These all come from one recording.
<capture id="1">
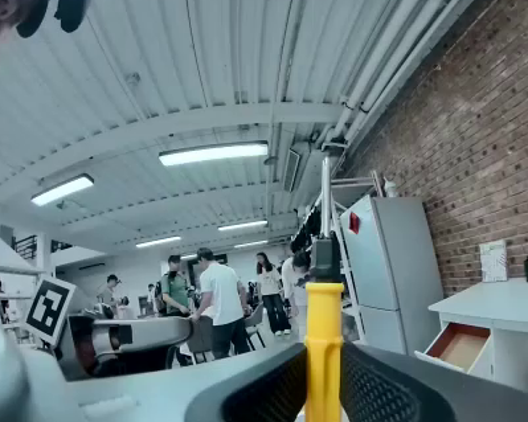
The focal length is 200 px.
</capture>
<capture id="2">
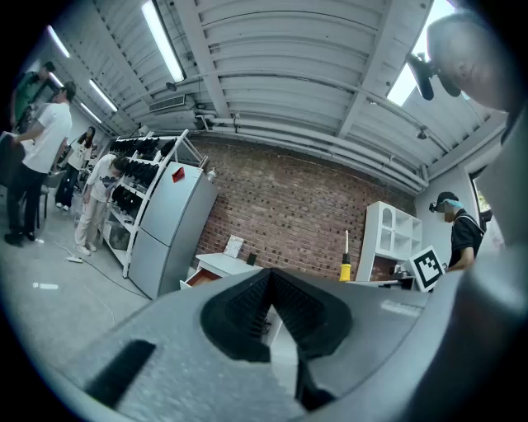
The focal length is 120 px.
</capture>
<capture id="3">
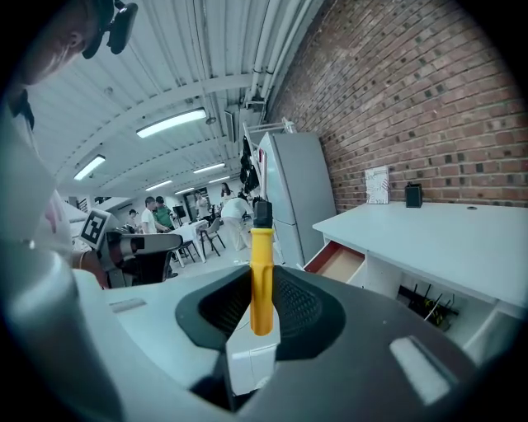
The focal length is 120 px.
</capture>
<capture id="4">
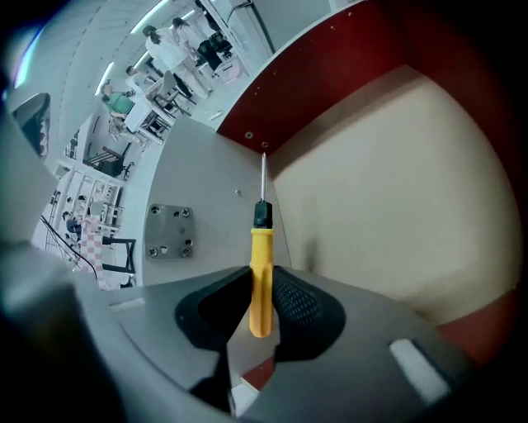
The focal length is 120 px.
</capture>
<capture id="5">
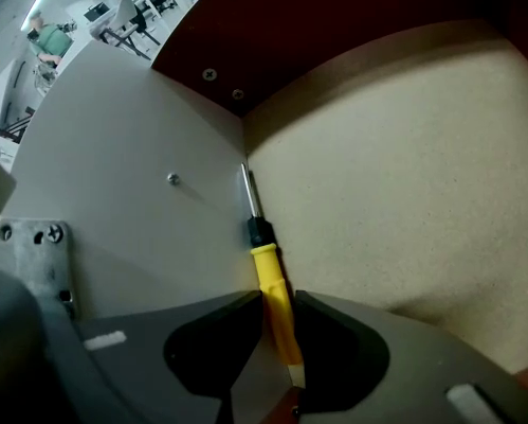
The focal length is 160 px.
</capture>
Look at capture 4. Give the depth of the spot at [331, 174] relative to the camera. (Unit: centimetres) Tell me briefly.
The scene depth at the spot at [331, 174] is 13.7cm.

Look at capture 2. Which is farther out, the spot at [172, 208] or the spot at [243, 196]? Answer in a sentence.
Out of the spot at [172, 208] and the spot at [243, 196], the one further from the camera is the spot at [243, 196].

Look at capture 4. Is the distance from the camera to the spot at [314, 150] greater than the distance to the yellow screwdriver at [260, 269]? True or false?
True

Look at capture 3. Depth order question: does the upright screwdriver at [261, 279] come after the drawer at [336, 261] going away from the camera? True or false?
False

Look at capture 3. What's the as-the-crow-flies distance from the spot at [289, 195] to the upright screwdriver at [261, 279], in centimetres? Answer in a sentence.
Measured in 3D, the distance from the spot at [289, 195] to the upright screwdriver at [261, 279] is 101.1cm.

